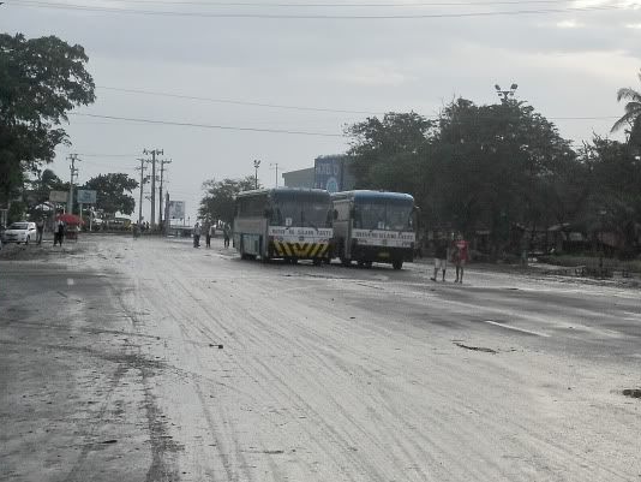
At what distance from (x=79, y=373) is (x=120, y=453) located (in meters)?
4.43

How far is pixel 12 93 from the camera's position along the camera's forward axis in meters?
49.7

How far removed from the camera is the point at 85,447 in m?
8.14

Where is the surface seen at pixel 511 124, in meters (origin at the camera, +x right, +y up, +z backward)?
(10.33, 6.29, -63.09)

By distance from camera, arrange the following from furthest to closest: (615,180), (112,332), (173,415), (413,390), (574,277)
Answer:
(615,180) → (574,277) → (112,332) → (413,390) → (173,415)

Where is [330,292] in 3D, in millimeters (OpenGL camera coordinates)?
(237, -1206, -27416)

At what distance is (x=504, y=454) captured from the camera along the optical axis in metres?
8.09

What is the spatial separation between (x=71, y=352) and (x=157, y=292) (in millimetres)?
11386

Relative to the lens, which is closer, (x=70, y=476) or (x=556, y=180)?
(x=70, y=476)

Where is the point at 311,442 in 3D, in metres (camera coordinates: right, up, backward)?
(-0.06, -1.43, -8.35)

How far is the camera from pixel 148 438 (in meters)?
8.50

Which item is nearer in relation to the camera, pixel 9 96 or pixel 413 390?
pixel 413 390

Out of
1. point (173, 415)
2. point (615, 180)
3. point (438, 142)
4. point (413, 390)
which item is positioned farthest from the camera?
point (615, 180)

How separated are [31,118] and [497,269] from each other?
72.8 feet

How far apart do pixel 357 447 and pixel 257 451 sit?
2.33ft

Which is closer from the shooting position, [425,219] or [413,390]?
[413,390]

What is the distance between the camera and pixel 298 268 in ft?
142

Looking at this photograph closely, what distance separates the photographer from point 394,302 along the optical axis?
24358 millimetres

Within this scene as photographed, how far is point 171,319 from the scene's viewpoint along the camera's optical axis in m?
18.8

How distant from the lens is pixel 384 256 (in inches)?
1892

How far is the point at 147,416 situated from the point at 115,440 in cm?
106

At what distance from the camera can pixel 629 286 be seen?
39.9m

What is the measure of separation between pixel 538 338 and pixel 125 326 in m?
6.07
